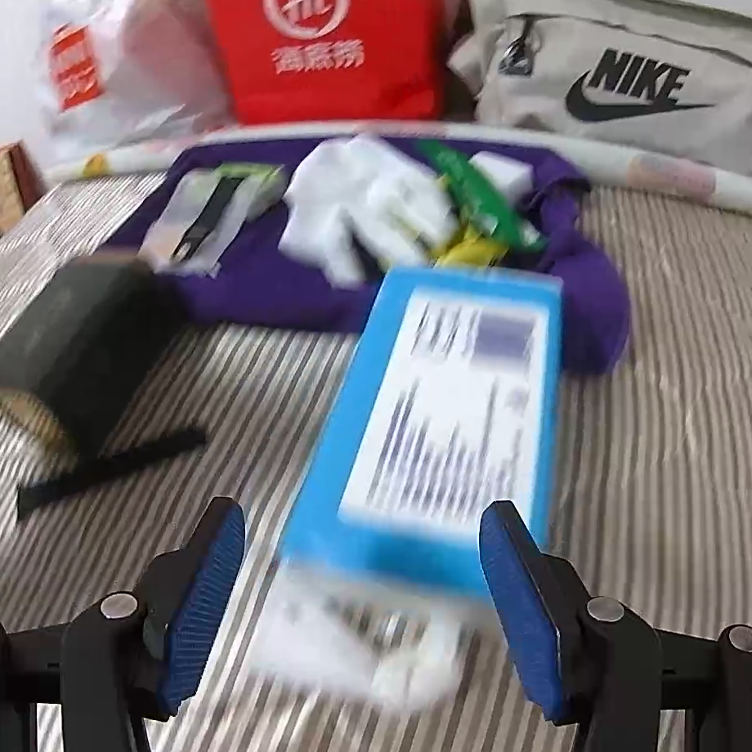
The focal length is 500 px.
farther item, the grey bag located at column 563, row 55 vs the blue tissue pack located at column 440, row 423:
The grey bag.
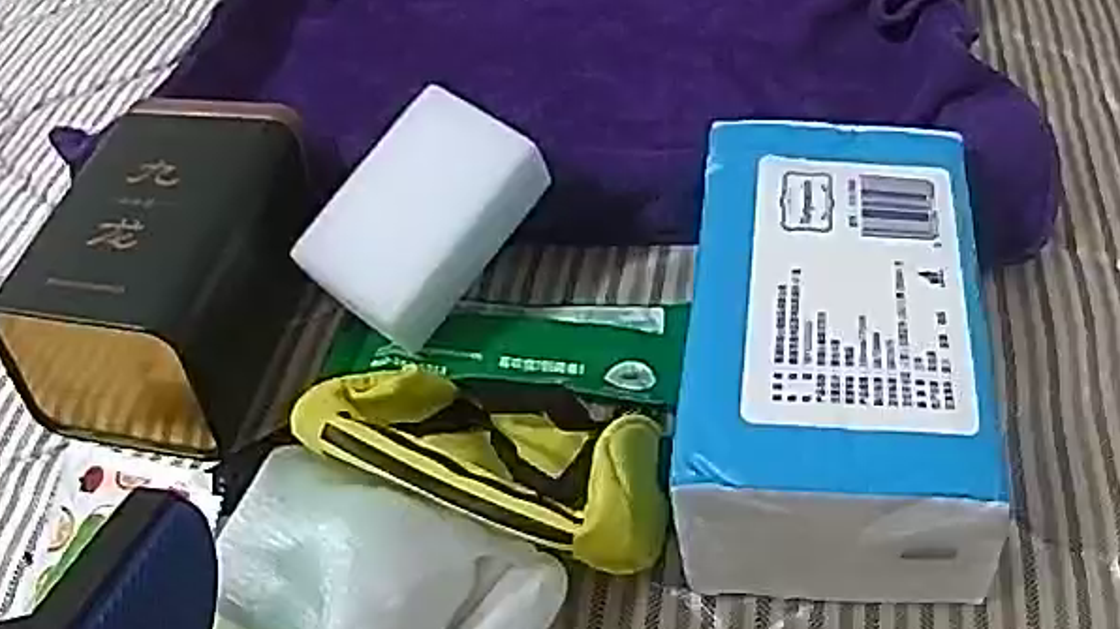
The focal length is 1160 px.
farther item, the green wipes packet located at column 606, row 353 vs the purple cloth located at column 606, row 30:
The purple cloth.
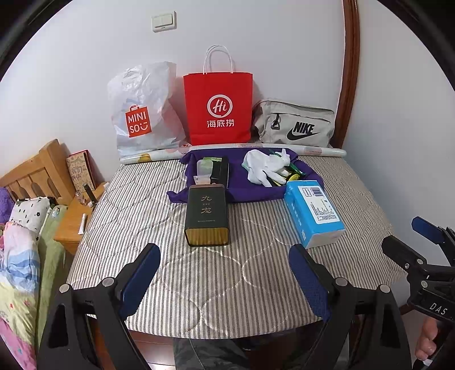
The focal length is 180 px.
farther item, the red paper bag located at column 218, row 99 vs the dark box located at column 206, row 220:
The red paper bag.
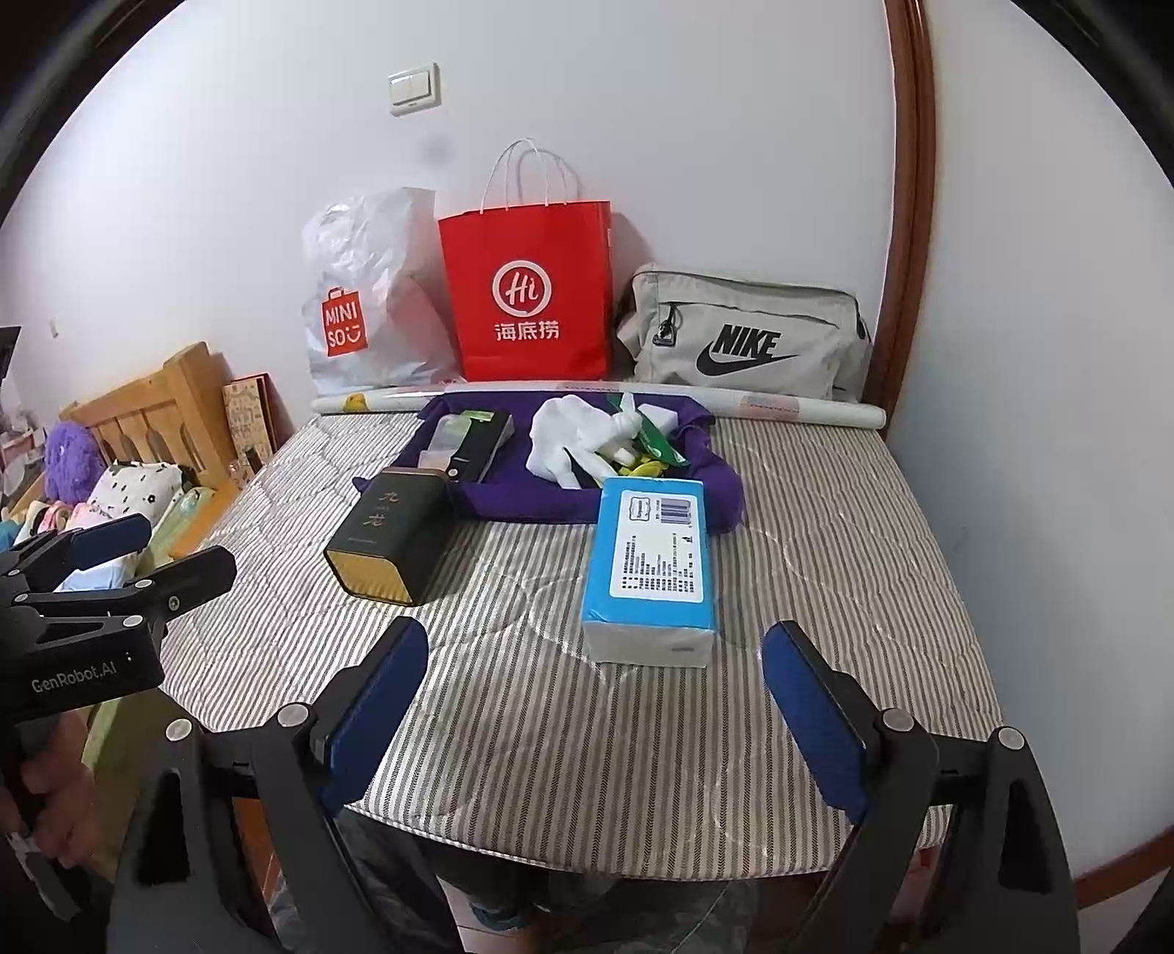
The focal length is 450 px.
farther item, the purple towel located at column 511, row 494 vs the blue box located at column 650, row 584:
The purple towel.
